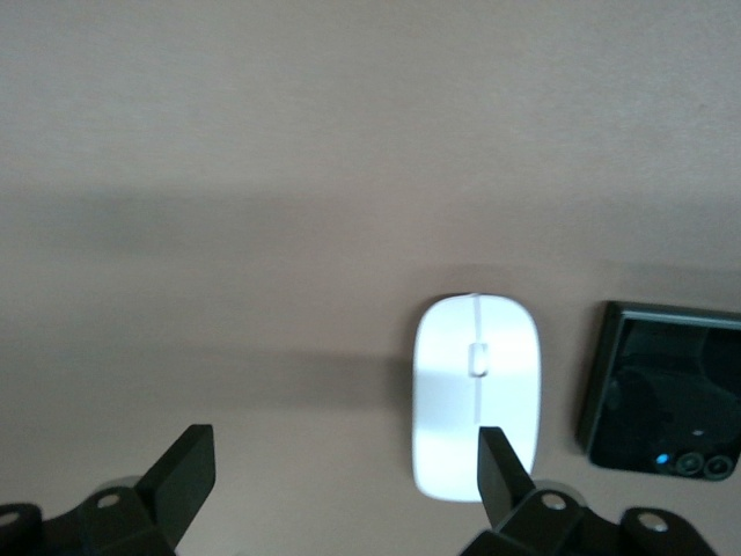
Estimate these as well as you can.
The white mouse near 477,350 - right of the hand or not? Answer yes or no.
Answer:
Yes
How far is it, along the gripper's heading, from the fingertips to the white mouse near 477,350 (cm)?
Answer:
Around 3.8 cm
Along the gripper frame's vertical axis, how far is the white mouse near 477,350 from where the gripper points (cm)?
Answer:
Up by 2.9 cm
